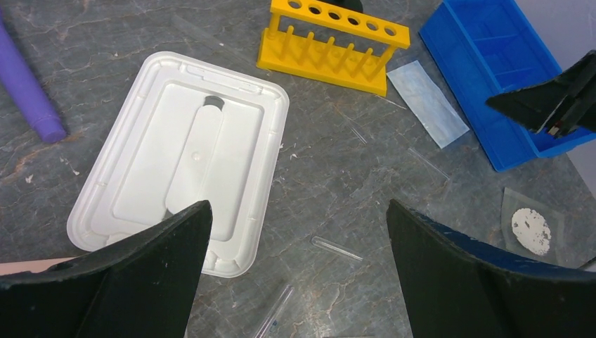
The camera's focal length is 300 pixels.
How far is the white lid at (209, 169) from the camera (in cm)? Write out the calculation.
Real size: about 22.2 cm
Edges: (103, 145), (271, 183)
Size in the image = sqrt((271 - 103)^2 + (183 - 145)^2) = 172 px
Depth = focal length * real size / size in the image = 300 * 22.2 / 172 = 38.7 cm
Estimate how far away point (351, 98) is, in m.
0.533
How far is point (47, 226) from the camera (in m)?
0.348
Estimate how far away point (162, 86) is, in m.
0.439
